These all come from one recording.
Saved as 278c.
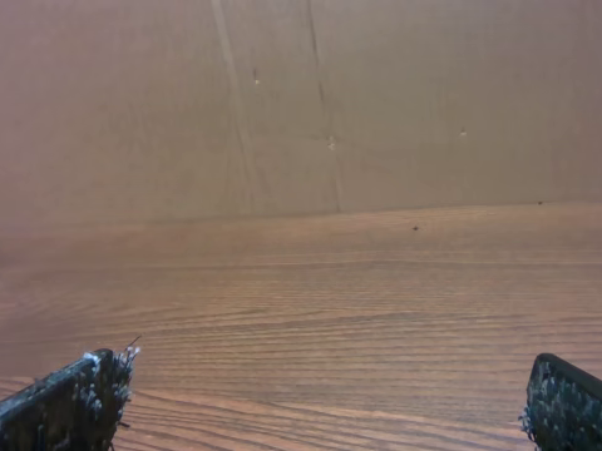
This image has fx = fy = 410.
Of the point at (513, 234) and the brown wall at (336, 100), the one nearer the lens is the point at (513, 234).
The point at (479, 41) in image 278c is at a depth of 49.8 centimetres.
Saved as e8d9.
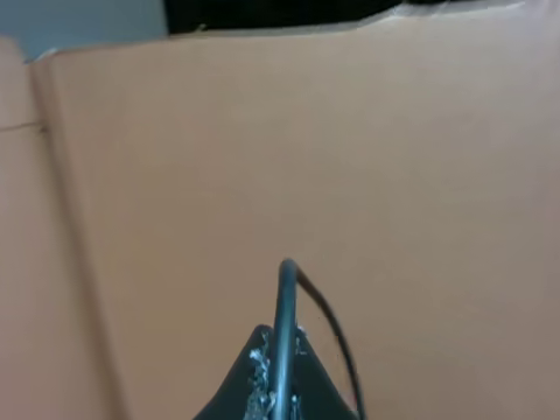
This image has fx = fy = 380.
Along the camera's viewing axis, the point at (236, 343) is 63.0 centimetres out.
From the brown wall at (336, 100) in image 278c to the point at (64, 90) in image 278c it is 47.9 centimetres.
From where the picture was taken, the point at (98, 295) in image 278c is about 56.3 centimetres away.
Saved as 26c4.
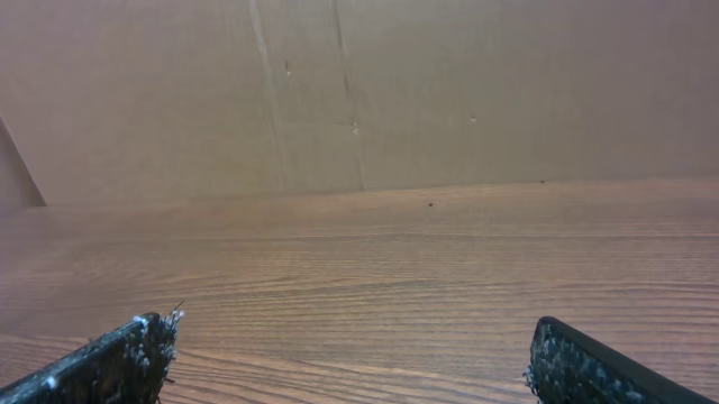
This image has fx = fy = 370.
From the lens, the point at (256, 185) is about 71.6 centimetres away.
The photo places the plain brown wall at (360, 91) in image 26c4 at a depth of 59.2 centimetres.
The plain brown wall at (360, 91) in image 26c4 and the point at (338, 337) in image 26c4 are 39.3 centimetres apart.
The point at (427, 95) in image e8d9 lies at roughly 42.4 centimetres from the camera.
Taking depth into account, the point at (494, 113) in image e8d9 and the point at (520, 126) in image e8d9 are 3.1 centimetres apart.
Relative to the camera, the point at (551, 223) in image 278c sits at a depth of 49.7 centimetres.
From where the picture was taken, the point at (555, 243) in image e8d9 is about 42.6 centimetres away.
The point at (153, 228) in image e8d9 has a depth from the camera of 61.2 centimetres.
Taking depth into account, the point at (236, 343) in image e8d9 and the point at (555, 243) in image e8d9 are 47.5 centimetres apart.
